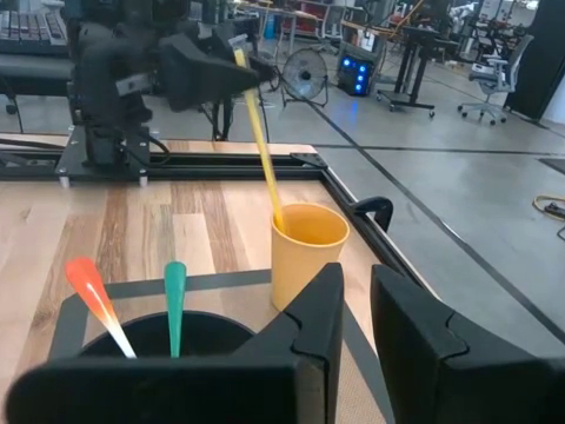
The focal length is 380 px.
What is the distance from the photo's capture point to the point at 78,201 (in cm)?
55.6

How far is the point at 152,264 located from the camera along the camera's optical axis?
46.3cm

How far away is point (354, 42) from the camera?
493.6 centimetres

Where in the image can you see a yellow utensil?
(261,148)

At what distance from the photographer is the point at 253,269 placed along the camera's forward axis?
1.566 ft

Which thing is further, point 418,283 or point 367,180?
point 367,180

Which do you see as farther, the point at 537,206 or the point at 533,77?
the point at 533,77

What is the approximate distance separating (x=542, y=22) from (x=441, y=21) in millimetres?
1739

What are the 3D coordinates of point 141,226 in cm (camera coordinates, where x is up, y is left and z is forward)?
(-2.0, 18.5, 52.5)

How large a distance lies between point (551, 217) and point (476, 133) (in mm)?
1951

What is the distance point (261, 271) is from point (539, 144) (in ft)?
16.785

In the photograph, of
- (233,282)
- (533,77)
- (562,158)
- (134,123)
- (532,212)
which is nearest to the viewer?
(134,123)

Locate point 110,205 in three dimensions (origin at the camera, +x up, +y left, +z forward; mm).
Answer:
(9, 240, 561)

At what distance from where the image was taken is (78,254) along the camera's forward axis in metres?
0.463

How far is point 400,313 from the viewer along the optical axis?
75mm

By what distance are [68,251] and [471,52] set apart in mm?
5985

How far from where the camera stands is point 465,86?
5.714m

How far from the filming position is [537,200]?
2.873 metres
